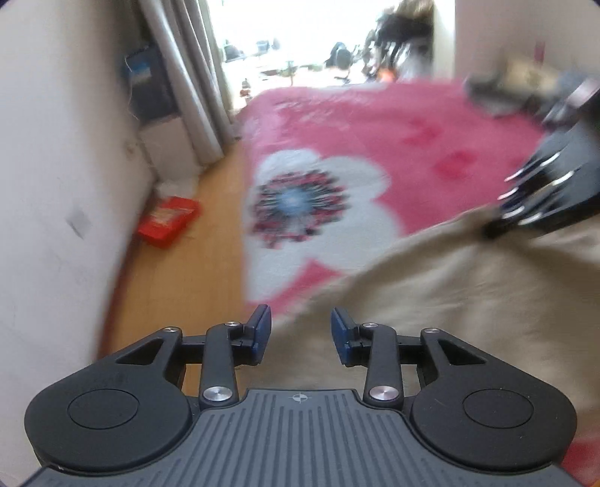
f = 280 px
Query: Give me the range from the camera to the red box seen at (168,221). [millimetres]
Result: approximately 1075 millimetres
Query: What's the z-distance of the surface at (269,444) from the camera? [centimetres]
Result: approximately 4.2 centimetres
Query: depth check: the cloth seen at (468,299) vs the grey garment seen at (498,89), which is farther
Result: the grey garment
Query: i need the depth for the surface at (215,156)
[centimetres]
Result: approximately 138.6 centimetres
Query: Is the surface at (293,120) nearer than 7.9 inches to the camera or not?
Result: no
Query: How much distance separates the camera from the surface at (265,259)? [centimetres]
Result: approximately 29.2 centimetres
